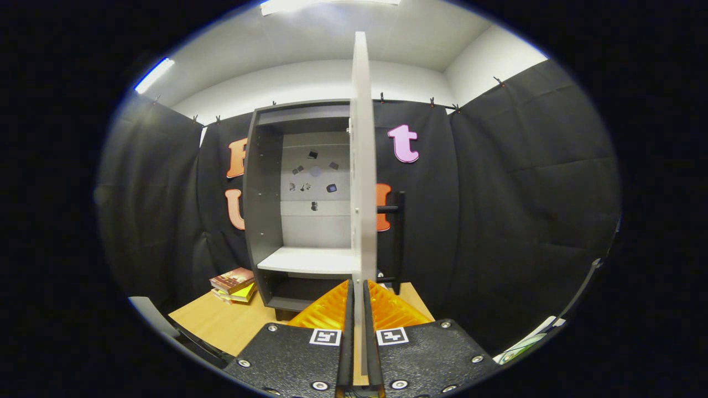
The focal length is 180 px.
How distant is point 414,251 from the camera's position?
3.141ft

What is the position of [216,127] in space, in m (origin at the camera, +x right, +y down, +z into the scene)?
(-1.121, -0.714, 0.960)

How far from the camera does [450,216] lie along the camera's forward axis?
0.97 meters

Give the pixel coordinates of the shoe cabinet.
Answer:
(265,221)

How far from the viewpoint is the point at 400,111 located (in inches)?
36.74

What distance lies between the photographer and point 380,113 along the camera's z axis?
928mm

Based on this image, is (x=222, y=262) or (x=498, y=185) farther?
(x=222, y=262)

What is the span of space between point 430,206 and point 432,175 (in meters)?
0.20

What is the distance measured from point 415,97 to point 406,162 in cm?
70.4

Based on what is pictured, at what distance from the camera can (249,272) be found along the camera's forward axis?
0.78 m

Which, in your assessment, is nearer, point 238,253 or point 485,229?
point 485,229

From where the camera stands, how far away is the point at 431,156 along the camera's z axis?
945 millimetres

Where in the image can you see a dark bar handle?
(398, 237)

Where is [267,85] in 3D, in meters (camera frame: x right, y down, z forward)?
(-0.769, -1.177, 1.051)

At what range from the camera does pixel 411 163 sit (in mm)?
944

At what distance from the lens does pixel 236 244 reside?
40.03 inches

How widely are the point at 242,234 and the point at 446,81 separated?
86.70 inches

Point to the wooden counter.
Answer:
(221, 323)

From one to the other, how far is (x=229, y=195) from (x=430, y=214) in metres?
1.27

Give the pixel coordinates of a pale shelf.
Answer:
[307, 260]

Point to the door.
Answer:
(362, 166)
